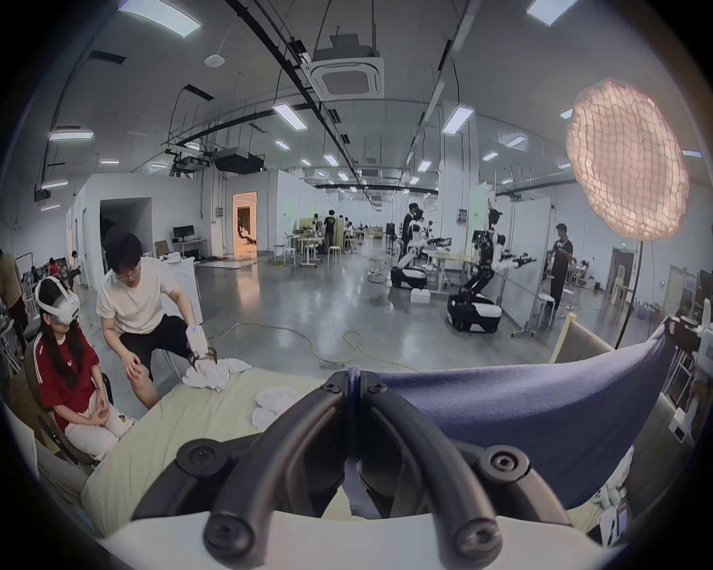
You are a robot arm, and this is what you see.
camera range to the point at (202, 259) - 5686 millimetres
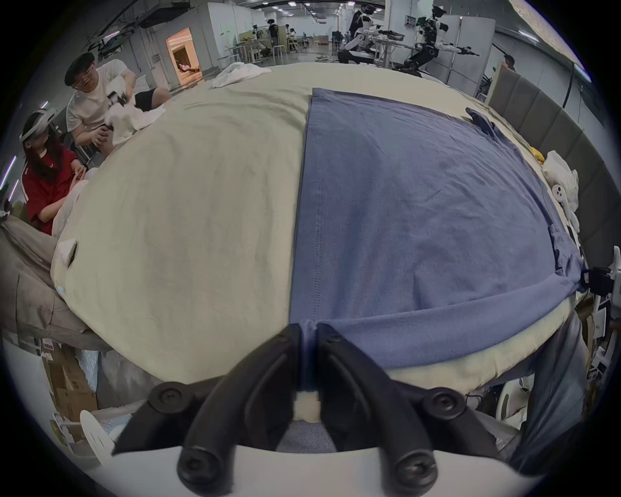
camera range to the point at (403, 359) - 107 millimetres
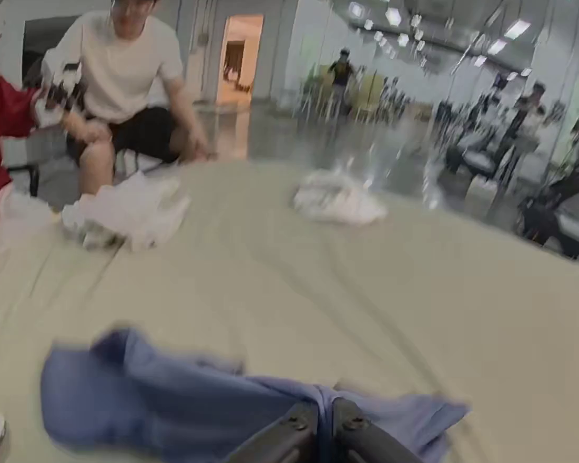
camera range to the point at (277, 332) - 390 millimetres
